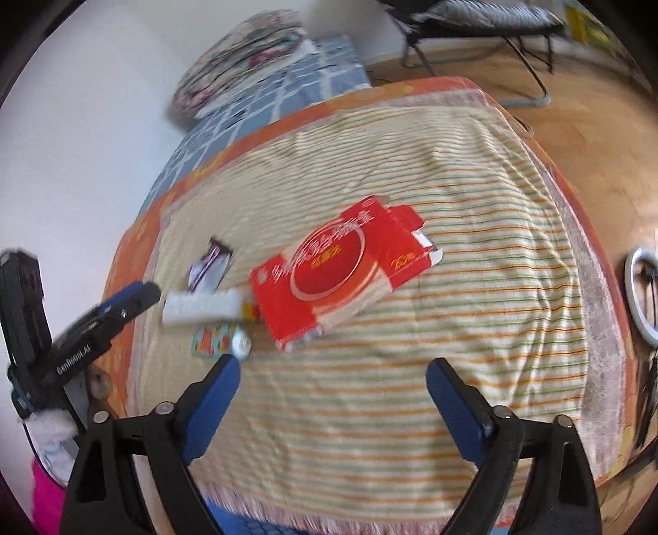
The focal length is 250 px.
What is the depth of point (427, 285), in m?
0.19
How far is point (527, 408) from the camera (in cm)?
12.4
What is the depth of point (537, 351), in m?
0.13
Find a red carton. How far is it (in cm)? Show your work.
Location: (350, 262)
Opposite edges: (263, 317), (421, 217)
Size in the image = √((421 - 263)² + (317 - 217)²) = 187 px
Real size ≈ 15.4 cm
Depth = focal length × real size / size in the image = 250 × 15.4 / 187 = 20.6 cm
